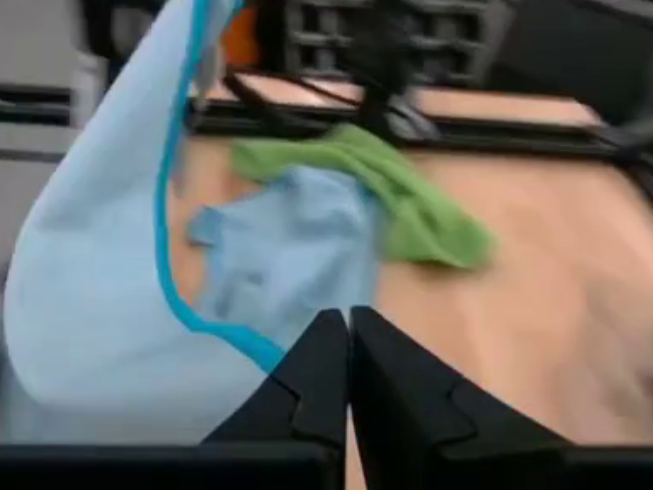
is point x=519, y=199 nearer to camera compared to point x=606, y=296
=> no
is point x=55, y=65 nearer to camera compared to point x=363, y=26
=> no
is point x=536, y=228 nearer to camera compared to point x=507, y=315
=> no
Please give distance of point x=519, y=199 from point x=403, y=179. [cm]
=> Around 17.5 centimetres.
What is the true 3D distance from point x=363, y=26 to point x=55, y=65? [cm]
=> Just about 229.4 centimetres.
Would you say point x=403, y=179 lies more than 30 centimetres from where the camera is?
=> yes
